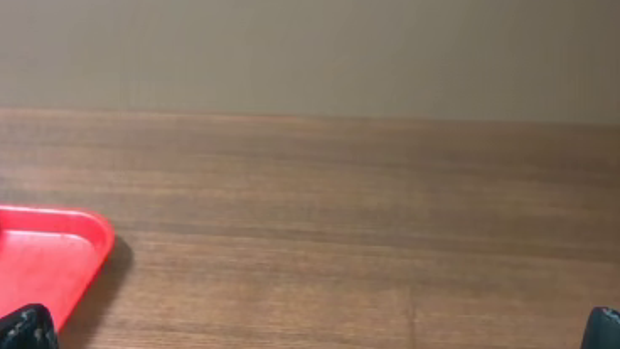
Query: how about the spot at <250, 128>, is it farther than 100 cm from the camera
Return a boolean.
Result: false
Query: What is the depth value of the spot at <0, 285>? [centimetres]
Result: The spot at <0, 285> has a depth from the camera of 36.9 cm.
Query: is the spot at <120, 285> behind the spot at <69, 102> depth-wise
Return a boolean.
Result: false
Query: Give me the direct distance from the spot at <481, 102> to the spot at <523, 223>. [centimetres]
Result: The straight-line distance between the spot at <481, 102> and the spot at <523, 223> is 19.5 cm.
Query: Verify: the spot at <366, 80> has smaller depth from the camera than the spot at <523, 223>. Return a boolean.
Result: false
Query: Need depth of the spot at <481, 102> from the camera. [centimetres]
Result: The range from the camera to the spot at <481, 102> is 59.8 cm.
